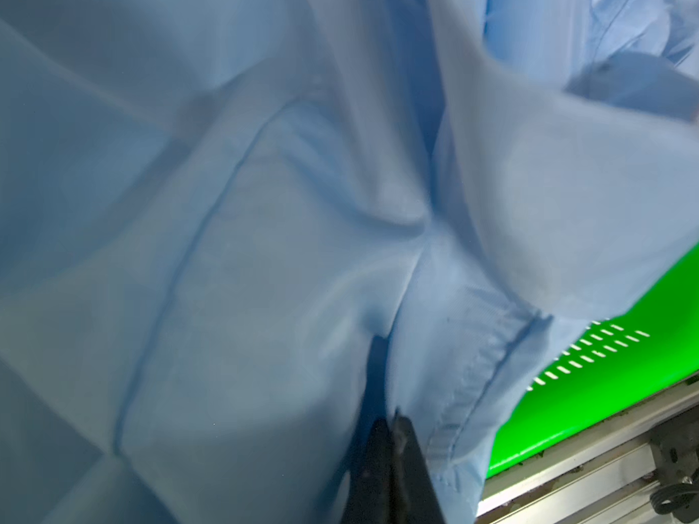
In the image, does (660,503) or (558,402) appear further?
(660,503)

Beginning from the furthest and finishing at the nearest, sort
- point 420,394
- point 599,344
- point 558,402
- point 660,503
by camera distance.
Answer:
1. point 660,503
2. point 599,344
3. point 558,402
4. point 420,394

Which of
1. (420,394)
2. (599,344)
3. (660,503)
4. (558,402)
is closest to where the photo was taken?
(420,394)

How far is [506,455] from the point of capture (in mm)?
140

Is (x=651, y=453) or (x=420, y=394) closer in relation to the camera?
(x=420, y=394)

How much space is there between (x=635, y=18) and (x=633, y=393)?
0.14 meters

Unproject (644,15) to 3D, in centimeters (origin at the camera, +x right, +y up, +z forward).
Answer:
(10.2, 8.0, 10.1)

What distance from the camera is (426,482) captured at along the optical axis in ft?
0.23

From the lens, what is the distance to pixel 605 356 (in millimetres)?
159

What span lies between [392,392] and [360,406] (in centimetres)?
1.1

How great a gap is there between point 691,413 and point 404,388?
319 mm

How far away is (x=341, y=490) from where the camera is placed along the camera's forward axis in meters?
0.10

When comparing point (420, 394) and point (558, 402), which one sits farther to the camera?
point (558, 402)

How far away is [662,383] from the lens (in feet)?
0.48

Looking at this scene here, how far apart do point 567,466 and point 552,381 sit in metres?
0.15

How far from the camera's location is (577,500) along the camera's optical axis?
0.25m

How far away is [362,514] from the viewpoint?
0.07 meters

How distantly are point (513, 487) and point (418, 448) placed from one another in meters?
0.23

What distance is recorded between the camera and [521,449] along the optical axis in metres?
0.14

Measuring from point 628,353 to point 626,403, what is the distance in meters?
0.03

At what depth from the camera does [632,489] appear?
9.90 inches

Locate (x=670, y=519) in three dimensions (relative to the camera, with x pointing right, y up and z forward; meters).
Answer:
(0.254, -0.191, 0.248)

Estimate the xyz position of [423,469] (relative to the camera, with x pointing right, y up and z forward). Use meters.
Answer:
(0.016, -0.041, 0.074)
